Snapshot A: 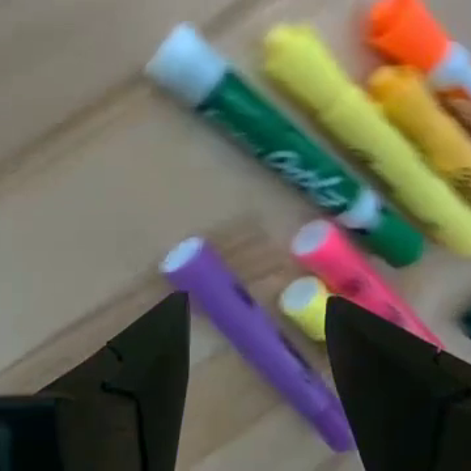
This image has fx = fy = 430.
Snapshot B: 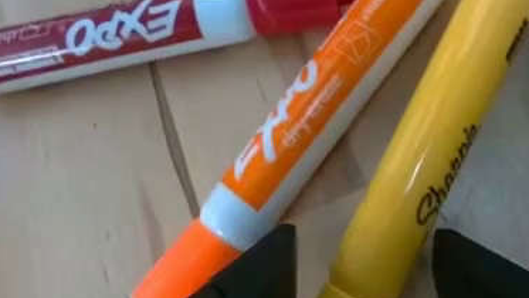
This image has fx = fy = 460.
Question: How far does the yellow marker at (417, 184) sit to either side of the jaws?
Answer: 0.9 centimetres right

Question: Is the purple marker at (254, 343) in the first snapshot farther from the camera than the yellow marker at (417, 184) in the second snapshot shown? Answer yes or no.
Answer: yes

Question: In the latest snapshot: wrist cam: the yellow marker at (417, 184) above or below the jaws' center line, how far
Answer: 1.8 centimetres up

